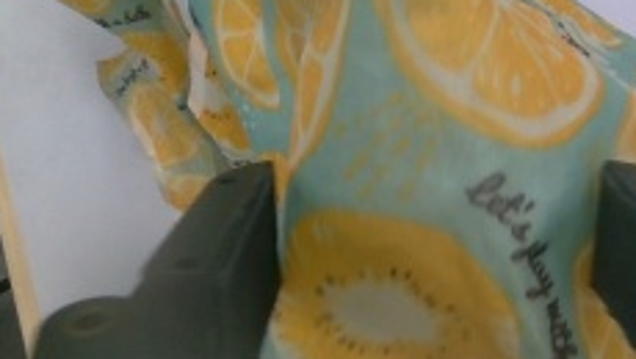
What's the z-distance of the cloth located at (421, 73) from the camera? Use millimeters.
89 mm
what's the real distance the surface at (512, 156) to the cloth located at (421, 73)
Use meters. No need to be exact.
0.02 m
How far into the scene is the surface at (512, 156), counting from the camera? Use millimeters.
90 mm
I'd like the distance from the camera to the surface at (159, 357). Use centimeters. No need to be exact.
7 cm
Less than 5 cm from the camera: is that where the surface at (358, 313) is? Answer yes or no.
no
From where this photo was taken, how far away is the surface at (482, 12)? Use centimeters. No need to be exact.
9 cm
